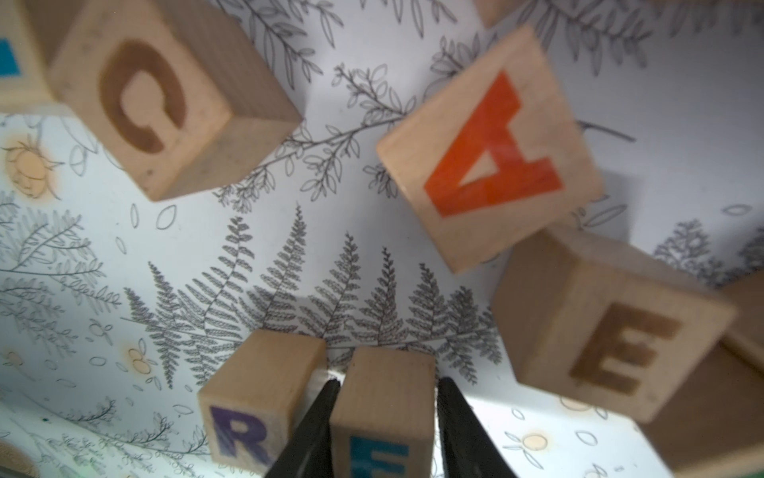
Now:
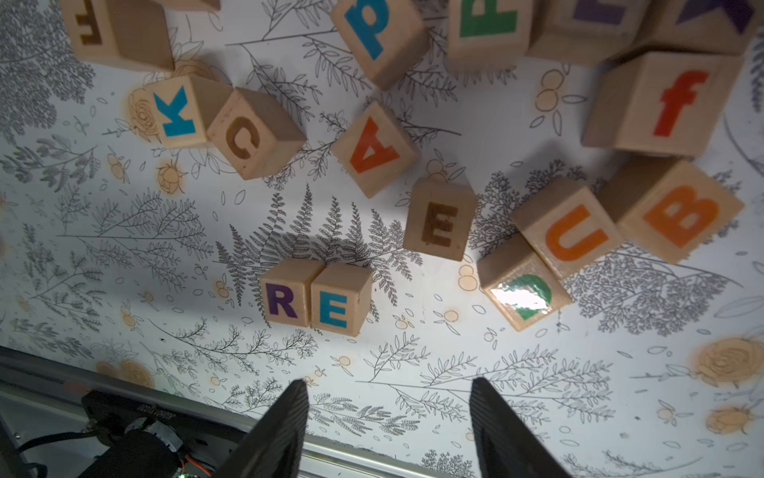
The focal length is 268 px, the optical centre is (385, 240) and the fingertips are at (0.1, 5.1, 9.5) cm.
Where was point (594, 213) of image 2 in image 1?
out of view
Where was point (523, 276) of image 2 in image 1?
out of view
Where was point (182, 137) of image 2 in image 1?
out of view
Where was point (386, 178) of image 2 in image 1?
[510, 235]
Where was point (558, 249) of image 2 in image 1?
out of view
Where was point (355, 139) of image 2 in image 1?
[448, 129]
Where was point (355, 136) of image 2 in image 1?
[450, 121]
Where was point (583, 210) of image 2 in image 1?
out of view
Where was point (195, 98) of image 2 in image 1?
out of view
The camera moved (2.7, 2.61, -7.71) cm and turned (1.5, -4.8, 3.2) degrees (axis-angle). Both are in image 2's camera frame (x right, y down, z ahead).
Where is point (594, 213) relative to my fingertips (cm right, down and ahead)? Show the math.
Match in image 1: out of view, so can't triangulate
Depth ≈ 11.0 cm
Right of the camera = (x - centre x) * depth / focal length = (594 - 385) * 11.0 / 268 = 8.6 cm
Down from the camera = (y - centre y) * depth / focal length = (213 - 240) * 11.0 / 268 = -1.1 cm
Offset = (right, down, depth) - fingertips = (8.6, -1.1, 11.0) - (0.1, 5.1, 9.5) = (8.5, -6.2, 1.5) cm
Between the fingers? no
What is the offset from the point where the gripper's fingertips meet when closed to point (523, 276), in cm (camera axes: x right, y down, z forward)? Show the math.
Match in image 1: out of view, so can't triangulate
Depth ≈ 12.5 cm
Right of the camera = (x - centre x) * depth / focal length = (523 - 385) * 12.5 / 268 = 6.4 cm
Down from the camera = (y - centre y) * depth / focal length = (276 - 240) * 12.5 / 268 = 1.7 cm
Offset = (right, down, depth) - fingertips = (6.4, 1.7, 12.5) - (0.1, 5.1, 9.5) = (6.3, -3.4, 3.0) cm
Between the fingers? no
